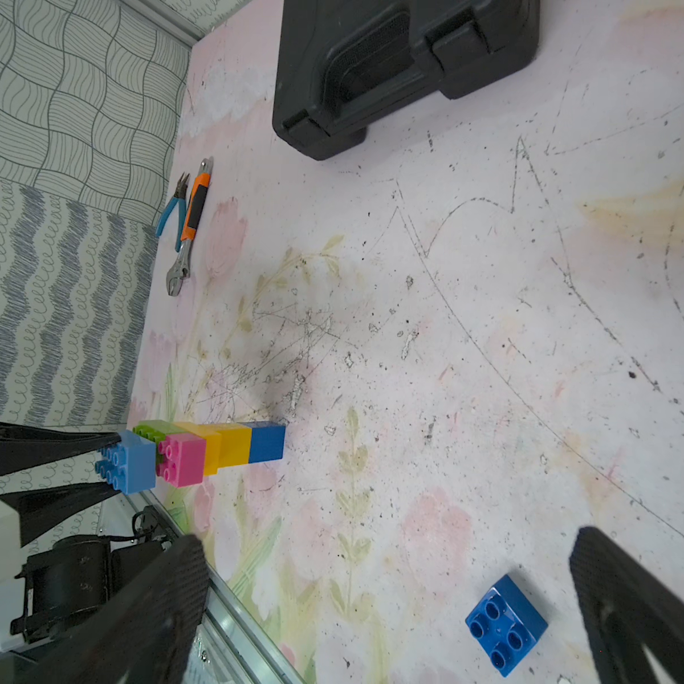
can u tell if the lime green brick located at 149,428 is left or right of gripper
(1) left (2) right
(1)
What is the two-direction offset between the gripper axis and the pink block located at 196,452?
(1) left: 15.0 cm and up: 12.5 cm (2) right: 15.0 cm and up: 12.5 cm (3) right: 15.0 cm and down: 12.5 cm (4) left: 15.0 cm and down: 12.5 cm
(4)
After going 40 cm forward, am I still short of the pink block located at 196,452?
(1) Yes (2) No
(2)
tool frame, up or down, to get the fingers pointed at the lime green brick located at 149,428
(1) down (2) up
(1)
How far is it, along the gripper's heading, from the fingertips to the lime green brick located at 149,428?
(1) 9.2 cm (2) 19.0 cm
(2)
